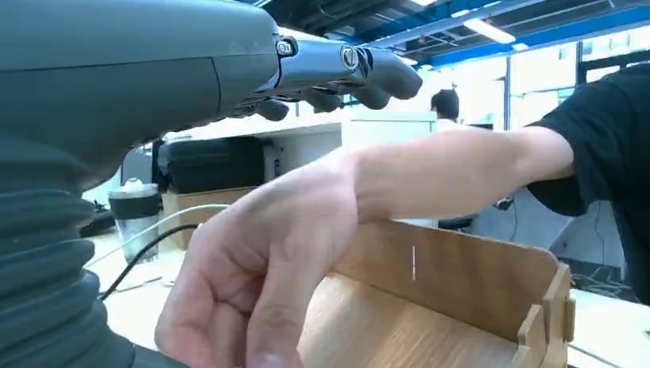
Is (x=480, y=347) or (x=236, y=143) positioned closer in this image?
(x=480, y=347)

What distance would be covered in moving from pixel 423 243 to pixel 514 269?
64 millimetres

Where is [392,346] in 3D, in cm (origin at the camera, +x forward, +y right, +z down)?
(23.3, 4.7, 11.3)

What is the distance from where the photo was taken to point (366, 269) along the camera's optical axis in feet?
0.977

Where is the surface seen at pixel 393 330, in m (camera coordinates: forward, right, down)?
(0.245, 0.050, 0.107)

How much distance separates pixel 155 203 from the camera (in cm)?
67.1

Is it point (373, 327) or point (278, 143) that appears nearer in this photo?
point (373, 327)

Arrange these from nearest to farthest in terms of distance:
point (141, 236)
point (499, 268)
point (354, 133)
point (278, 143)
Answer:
1. point (499, 268)
2. point (354, 133)
3. point (141, 236)
4. point (278, 143)

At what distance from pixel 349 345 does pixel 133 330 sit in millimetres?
296

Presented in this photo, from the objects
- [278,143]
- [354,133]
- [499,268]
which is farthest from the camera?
[278,143]

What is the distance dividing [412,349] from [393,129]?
1.106ft

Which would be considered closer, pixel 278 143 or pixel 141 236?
pixel 141 236

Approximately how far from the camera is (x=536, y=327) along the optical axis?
158 millimetres

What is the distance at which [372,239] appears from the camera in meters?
0.287

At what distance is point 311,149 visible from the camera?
78.9cm

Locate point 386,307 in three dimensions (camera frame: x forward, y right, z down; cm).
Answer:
(26.7, 4.9, 9.8)

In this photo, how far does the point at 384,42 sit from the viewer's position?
166.50 inches

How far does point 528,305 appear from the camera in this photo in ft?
0.649

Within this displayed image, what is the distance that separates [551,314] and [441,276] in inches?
3.19

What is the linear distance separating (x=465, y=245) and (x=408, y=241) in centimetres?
4.6

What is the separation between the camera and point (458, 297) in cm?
23.2

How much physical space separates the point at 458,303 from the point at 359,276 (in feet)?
0.314

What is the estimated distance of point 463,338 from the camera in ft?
0.722
